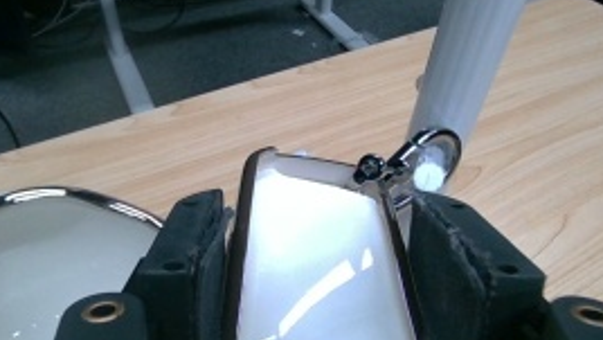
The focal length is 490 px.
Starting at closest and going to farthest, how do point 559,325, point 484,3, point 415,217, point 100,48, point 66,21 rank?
1. point 559,325
2. point 415,217
3. point 484,3
4. point 100,48
5. point 66,21

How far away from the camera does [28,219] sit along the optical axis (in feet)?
0.61

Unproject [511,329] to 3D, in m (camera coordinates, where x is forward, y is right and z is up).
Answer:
(0.071, 0.030, -0.023)

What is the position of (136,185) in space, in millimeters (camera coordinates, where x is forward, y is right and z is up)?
(333, -115, -11)

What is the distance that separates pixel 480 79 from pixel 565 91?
343 millimetres

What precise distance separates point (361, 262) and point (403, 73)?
0.38 metres

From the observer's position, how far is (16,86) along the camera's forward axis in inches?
59.44

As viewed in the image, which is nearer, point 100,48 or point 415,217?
point 415,217

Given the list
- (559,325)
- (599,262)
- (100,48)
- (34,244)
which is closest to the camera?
(559,325)

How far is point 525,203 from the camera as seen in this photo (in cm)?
33.9

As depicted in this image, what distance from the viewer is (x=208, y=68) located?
1.60m

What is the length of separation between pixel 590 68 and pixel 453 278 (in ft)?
1.51

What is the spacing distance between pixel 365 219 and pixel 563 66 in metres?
0.45

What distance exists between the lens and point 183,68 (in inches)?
62.82

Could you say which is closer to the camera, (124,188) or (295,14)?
(124,188)

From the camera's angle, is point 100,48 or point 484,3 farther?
point 100,48

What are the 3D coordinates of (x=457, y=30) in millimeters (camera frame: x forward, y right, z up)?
(135, 41, 37)

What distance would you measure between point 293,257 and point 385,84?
365mm

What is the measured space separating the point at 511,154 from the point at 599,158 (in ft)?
0.21

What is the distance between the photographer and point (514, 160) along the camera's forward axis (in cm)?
36.9

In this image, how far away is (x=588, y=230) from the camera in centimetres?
32.4

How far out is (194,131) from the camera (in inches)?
14.83

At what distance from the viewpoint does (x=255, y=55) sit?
1668 mm
